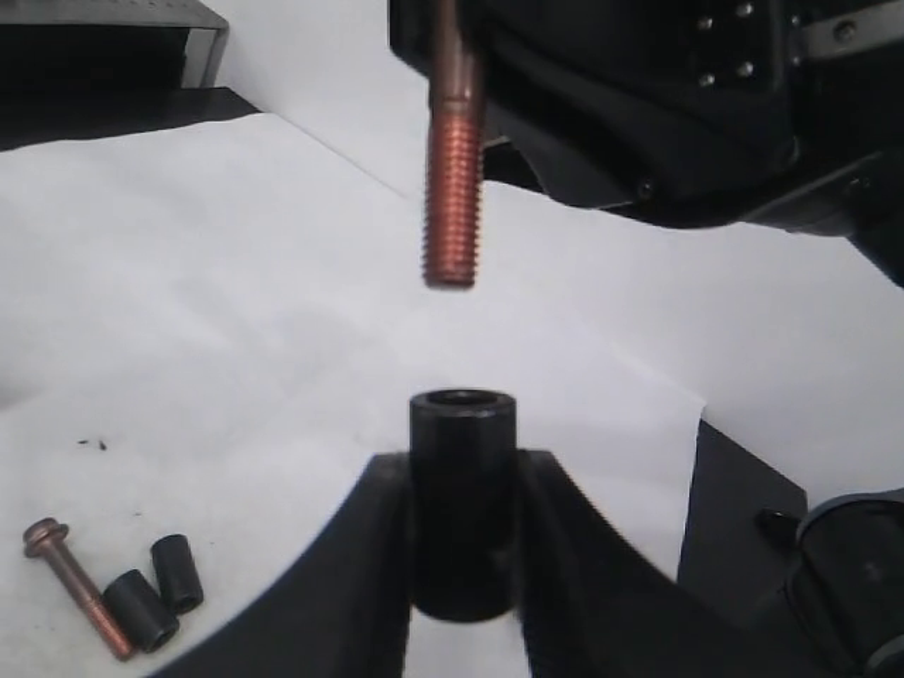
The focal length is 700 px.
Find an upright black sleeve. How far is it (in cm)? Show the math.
Position in the image: (465, 527)
Edges: (463, 389), (463, 622)
Apparent size = 622 - 389 = 233 px
Real size ≈ 3.7 cm
Distance from the camera = focal length * real size / apparent size = 700 * 3.7 / 233 = 11.1 cm
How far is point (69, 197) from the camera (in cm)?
53.1
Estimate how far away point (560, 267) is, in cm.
71.9
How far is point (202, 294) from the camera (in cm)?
51.3
